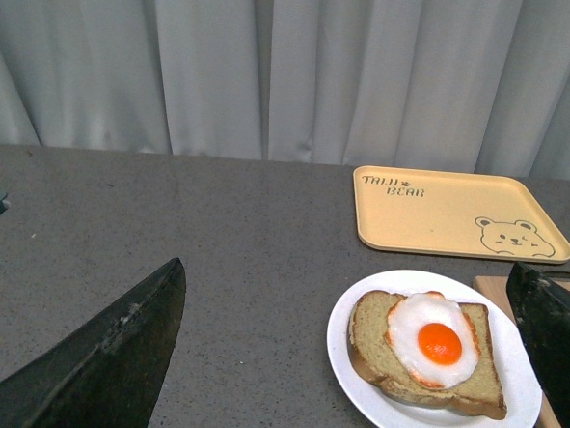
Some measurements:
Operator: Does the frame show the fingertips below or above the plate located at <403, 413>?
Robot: above
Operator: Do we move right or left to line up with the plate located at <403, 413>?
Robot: right
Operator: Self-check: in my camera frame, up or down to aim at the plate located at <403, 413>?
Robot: down
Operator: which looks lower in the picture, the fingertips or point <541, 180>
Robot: the fingertips
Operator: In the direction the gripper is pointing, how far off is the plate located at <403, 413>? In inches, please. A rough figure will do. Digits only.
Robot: 5
